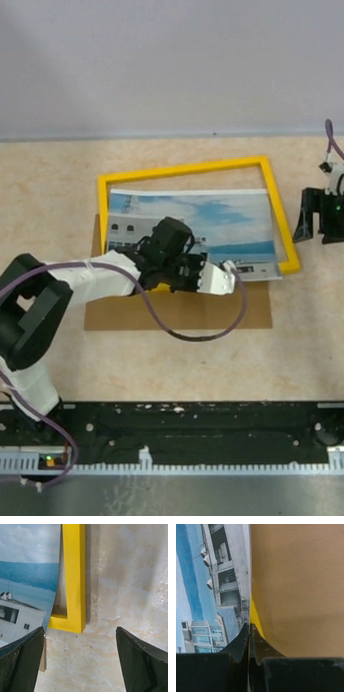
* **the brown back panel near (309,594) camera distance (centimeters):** 14.7
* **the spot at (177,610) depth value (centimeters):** 21.6
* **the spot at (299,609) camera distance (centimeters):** 15.3
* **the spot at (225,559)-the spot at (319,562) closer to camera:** spot at (319,562)
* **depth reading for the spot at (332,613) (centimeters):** 14.3
